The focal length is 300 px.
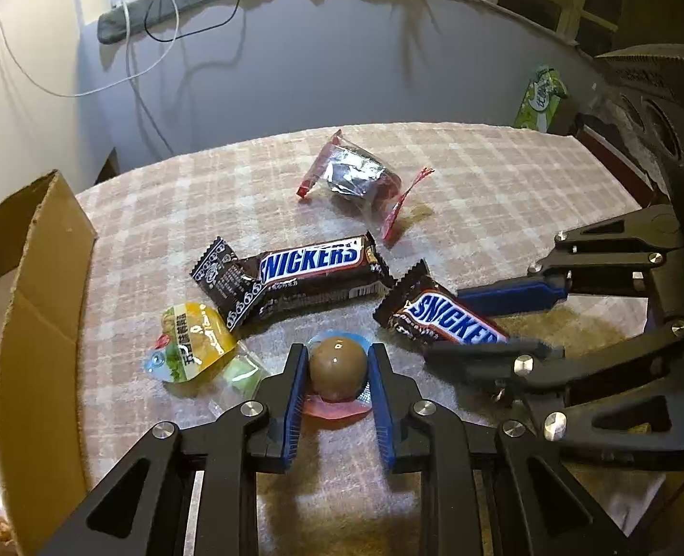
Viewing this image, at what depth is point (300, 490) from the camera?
9.5 cm

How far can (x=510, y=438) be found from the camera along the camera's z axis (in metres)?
0.061

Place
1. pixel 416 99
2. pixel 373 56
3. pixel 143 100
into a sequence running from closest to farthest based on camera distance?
pixel 143 100 → pixel 373 56 → pixel 416 99

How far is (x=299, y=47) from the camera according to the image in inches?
18.32

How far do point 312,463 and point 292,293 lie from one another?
0.249 ft

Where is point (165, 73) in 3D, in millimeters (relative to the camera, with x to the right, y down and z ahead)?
(-357, -418, 410)

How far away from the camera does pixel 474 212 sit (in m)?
0.196

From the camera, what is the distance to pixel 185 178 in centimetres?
20.0

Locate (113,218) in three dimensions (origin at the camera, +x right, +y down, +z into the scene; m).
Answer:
(-0.178, -0.047, 0.175)

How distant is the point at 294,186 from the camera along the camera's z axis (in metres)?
0.197

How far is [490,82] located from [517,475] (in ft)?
2.961

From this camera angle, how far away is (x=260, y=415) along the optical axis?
0.243 feet

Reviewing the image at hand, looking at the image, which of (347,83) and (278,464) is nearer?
(278,464)

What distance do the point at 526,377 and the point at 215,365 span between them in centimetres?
12.2

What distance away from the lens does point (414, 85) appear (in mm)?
599

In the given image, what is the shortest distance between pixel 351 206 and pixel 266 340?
102mm

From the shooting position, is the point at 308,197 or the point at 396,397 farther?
the point at 308,197

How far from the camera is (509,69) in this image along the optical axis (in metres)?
0.578

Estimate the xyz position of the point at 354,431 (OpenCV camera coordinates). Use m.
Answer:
(0.005, 0.064, 0.112)

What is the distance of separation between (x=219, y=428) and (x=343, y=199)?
15.9 centimetres

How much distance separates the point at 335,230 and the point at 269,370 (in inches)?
3.58

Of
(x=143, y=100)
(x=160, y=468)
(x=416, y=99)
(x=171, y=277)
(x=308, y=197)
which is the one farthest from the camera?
(x=416, y=99)

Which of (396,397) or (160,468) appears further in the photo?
(396,397)
